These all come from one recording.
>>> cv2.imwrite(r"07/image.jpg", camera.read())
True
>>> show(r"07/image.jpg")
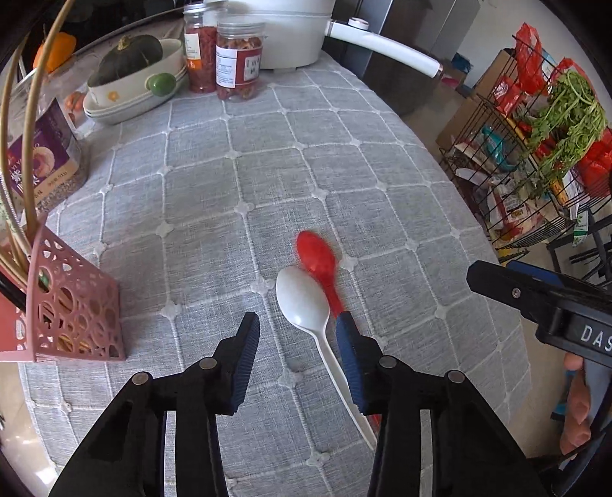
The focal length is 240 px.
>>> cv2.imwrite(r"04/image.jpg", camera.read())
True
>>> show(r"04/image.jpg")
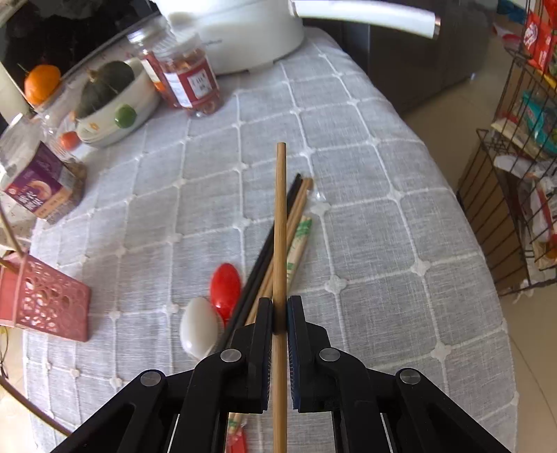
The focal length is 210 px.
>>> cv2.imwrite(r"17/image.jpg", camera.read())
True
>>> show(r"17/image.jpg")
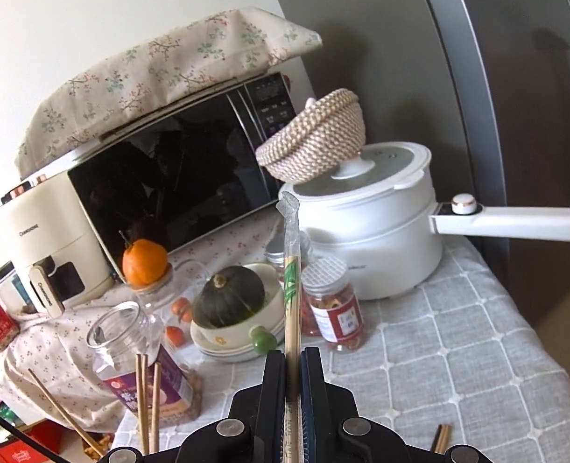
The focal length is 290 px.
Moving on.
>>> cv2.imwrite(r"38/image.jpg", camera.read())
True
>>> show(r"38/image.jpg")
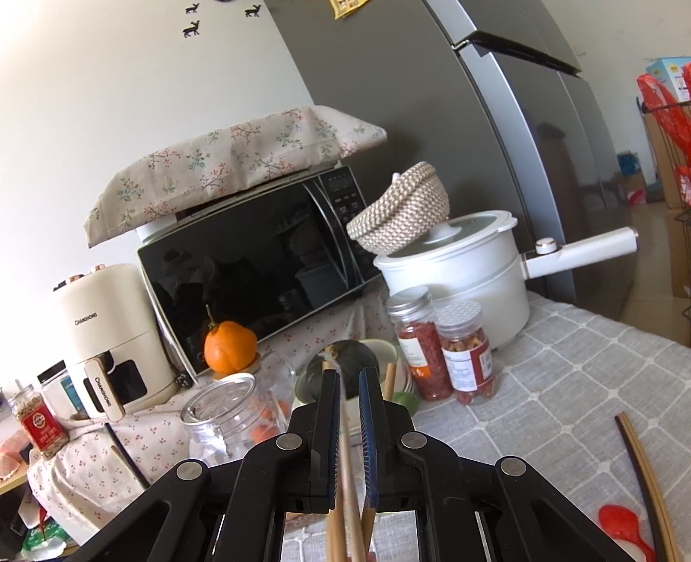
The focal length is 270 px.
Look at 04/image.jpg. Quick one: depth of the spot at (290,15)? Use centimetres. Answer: 28 cm
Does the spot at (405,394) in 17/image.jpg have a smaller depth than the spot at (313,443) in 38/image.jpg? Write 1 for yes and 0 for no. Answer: 0
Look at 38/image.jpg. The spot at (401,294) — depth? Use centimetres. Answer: 41 cm
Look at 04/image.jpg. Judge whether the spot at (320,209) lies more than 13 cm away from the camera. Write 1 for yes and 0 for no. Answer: 1
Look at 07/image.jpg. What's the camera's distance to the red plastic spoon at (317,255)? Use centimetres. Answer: 19 cm
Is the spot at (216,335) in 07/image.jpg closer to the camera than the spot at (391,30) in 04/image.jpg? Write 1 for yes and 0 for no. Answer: 1
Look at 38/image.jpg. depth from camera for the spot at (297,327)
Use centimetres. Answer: 63 cm
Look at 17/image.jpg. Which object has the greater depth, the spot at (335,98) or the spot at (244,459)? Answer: the spot at (335,98)
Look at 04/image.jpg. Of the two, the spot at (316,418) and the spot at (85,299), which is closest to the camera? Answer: the spot at (316,418)
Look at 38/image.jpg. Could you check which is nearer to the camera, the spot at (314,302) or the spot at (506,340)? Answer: the spot at (506,340)
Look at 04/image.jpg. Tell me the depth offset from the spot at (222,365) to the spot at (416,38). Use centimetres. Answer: 34 cm
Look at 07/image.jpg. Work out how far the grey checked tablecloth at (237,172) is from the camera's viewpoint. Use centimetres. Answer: 21 cm
